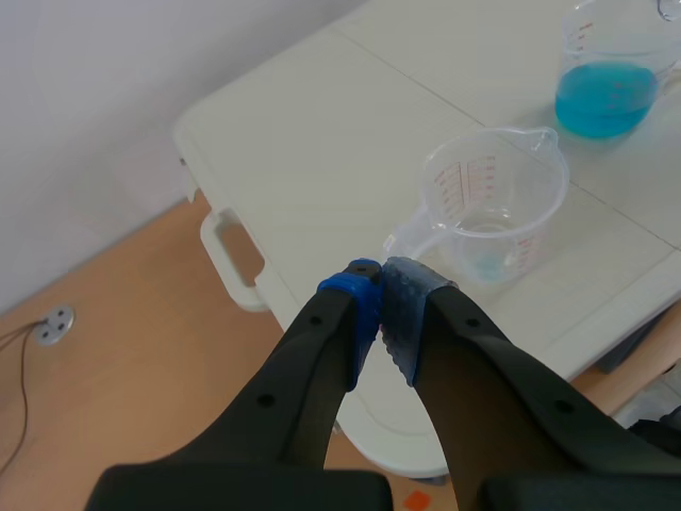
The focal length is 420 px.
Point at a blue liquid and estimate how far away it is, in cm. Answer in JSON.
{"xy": [603, 98], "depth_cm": 33.4}
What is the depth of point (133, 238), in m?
0.78
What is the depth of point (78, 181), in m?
0.68
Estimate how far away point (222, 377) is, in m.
0.57
